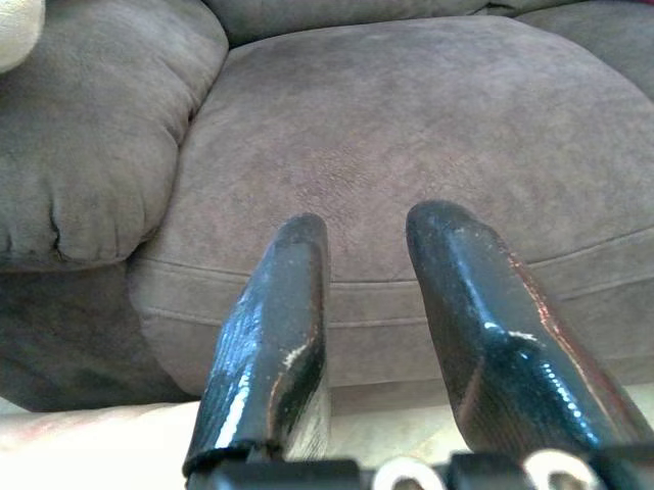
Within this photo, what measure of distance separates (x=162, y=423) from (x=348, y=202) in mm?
234

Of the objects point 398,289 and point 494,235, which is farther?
point 398,289

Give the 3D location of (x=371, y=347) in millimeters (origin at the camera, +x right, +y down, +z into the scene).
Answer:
(39, 97, 355)

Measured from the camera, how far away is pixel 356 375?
0.385 meters

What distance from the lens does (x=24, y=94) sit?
254mm

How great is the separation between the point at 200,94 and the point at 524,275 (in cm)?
46.3

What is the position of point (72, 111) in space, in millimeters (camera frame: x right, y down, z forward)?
(-167, -81, 270)

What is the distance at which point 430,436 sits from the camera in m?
0.605

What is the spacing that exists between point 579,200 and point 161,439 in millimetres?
383

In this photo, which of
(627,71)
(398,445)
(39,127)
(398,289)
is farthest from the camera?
(398,445)

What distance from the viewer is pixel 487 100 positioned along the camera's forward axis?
0.388 metres

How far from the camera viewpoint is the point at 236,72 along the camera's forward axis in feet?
1.684

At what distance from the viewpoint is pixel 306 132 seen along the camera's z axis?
372 millimetres

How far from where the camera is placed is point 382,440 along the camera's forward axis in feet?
1.992

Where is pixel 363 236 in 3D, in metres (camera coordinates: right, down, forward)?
(0.029, 0.001, 0.321)

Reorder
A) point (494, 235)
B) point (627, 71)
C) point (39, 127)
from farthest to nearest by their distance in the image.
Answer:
1. point (627, 71)
2. point (39, 127)
3. point (494, 235)

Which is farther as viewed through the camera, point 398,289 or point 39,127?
point 398,289

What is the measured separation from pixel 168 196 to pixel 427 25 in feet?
1.458

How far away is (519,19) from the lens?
675 millimetres

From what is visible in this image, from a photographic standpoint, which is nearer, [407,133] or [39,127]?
[39,127]

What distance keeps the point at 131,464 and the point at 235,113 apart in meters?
0.322

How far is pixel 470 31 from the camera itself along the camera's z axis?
52.6 cm
